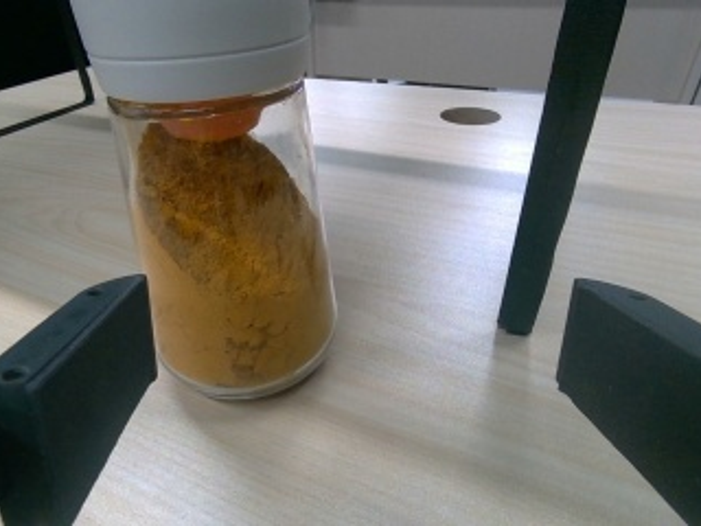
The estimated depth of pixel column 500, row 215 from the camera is 255 mm.
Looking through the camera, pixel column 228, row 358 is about 139 mm away.
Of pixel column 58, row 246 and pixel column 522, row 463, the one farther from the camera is pixel column 58, row 246.
